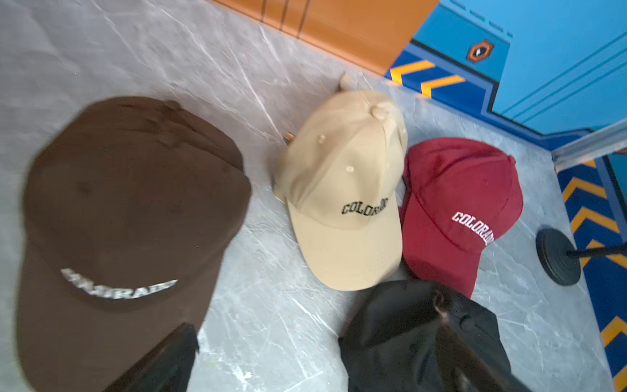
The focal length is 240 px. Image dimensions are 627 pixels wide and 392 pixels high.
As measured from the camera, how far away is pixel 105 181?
0.582 ft

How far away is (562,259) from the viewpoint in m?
0.502

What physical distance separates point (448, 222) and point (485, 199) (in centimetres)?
5.7

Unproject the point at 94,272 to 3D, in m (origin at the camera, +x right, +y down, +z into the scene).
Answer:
(-0.159, 0.052, 0.179)

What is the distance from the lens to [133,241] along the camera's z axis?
0.587 feet

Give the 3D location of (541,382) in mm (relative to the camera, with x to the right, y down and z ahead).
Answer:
(395, 303, 413)

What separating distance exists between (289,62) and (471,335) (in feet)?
1.540

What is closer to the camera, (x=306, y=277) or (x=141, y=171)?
(x=141, y=171)

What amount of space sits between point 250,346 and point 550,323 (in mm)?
564

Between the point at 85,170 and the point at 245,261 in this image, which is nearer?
the point at 85,170

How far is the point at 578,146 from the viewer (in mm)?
651

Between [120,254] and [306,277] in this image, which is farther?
[306,277]

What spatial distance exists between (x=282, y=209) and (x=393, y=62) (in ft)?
1.290

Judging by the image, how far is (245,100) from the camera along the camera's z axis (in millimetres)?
390

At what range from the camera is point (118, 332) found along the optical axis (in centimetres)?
22.3

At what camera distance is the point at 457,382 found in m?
0.084

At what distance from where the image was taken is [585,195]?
0.638 m
